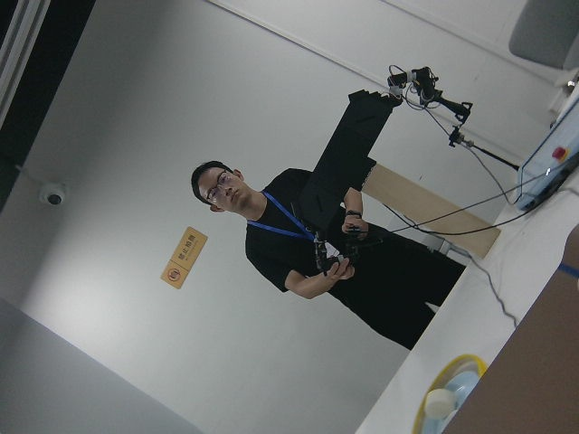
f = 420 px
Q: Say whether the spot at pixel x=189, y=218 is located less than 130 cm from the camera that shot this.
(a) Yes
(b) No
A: b
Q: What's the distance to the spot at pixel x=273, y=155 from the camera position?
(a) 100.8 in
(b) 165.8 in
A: a
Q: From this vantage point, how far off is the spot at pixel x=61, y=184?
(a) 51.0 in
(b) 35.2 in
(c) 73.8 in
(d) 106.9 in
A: d
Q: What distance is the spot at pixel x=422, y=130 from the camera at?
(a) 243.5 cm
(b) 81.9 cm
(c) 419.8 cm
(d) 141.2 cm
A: a
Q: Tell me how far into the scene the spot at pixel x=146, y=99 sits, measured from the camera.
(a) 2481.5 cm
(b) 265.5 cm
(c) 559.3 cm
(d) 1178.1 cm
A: b
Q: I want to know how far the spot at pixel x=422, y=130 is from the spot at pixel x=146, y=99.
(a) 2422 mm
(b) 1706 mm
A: b
